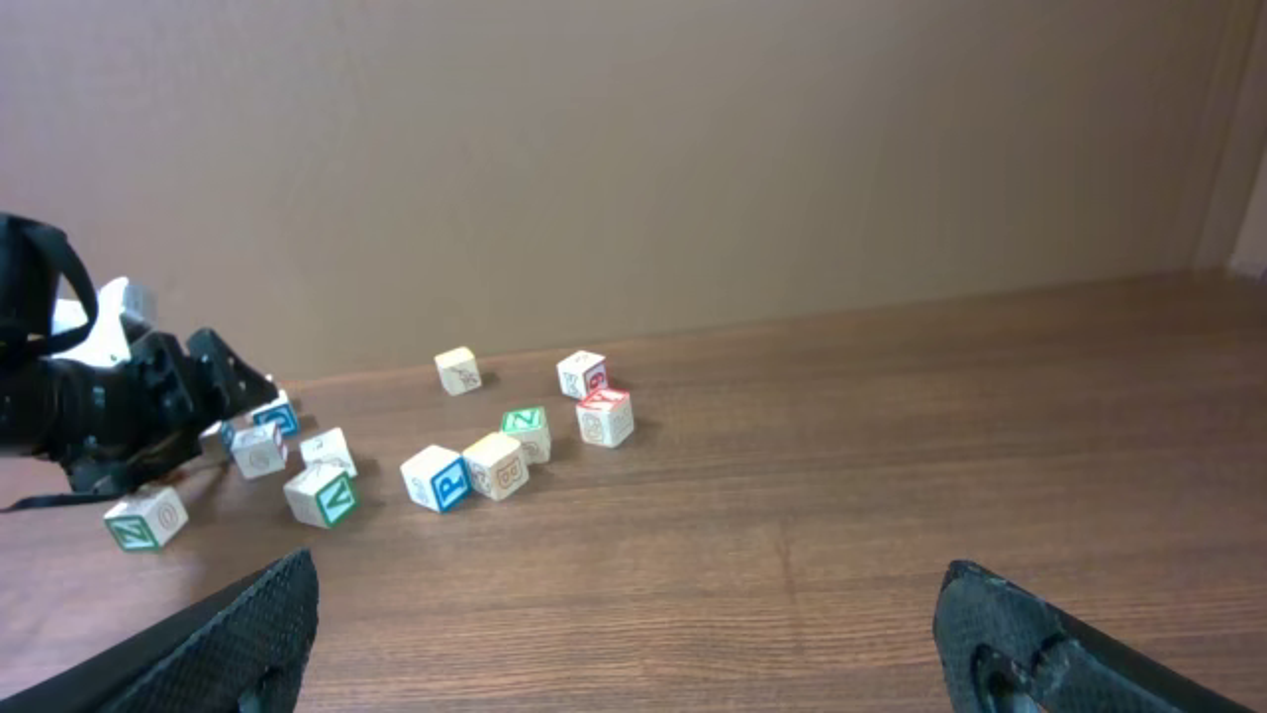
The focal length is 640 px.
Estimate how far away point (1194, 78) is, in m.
0.531
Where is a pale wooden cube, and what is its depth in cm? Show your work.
Location: (604, 408)
Edge pixels: (602, 389), (608, 446)
Apparent size = sqrt((608 - 602)**2 + (446 - 389)**2) = 57 px
True size ~ 4.2 cm
Distance = focal length * true size / apparent size = 640 * 4.2 / 57 = 47.2 cm
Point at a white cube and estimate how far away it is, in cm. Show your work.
Location: (147, 515)
Edge pixels: (133, 493), (161, 548)
Apparent size = sqrt((161 - 133)**2 + (548 - 493)**2) = 62 px
True size ~ 4.2 cm
Distance = focal length * true size / apparent size = 640 * 4.2 / 62 = 43.4 cm
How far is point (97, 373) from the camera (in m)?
0.374
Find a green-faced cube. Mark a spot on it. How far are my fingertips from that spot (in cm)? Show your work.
Where the fingertips would meet: pixel (626, 591), depth ~ 9.5 cm
Green-faced cube: pixel (525, 426), depth ~ 45.4 cm
Forward = object depth - fingertip depth = 45.4 - 9.5 = 35.9 cm
Right of the fingertips ~ -7.2 cm
Down from the fingertips ~ 1.6 cm
Distance = sqrt(forward**2 + right**2 + down**2) = sqrt(35.9**2 + (-7.2)**2 + 1.6**2) = 36.6 cm
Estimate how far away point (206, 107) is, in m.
0.552
